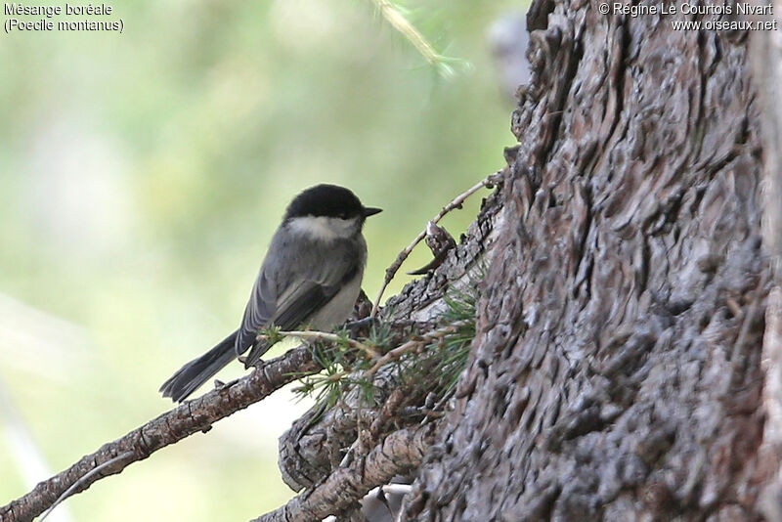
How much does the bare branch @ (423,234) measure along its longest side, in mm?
68 mm

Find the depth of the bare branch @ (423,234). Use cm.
49.8 cm

